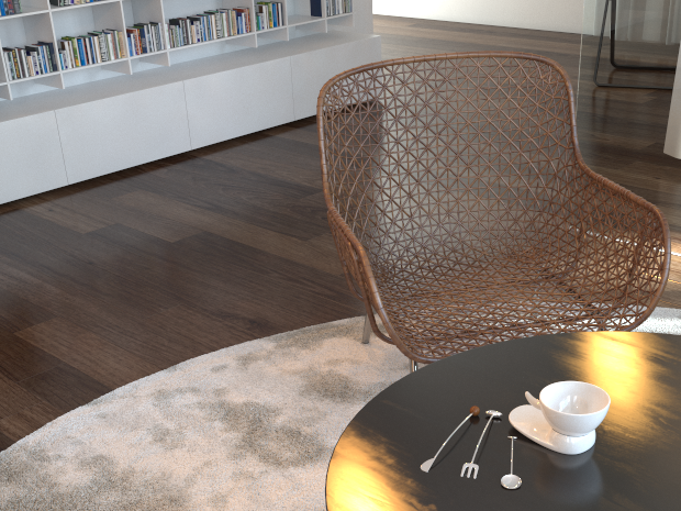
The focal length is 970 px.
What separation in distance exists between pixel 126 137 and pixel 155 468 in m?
2.41

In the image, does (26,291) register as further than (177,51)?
No

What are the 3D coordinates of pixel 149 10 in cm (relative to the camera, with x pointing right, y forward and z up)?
(-84, 447, 106)

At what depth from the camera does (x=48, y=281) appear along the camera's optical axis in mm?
3178

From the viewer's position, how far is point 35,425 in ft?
7.60

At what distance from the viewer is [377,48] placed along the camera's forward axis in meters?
5.24

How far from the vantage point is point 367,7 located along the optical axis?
5.63m

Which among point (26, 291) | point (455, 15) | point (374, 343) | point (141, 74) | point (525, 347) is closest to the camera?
point (525, 347)

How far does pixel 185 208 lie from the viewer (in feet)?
12.5

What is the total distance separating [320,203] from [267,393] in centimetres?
149

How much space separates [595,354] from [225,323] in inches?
58.6

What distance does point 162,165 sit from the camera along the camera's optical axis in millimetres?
4390

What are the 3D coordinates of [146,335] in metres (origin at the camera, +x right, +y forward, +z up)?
(-0.55, 2.76, -0.23)

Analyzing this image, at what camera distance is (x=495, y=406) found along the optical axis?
1388 millimetres

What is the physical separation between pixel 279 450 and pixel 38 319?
3.59 feet

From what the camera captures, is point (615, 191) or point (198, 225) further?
point (198, 225)

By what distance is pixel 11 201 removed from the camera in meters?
4.00

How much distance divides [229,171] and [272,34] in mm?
1080

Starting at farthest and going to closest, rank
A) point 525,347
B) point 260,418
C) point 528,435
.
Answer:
1. point 260,418
2. point 525,347
3. point 528,435

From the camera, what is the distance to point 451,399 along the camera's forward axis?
141 cm

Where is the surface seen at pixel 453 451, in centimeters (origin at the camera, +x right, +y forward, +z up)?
(15, 128, -26)

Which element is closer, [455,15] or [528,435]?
[528,435]

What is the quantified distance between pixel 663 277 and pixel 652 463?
3.27 ft
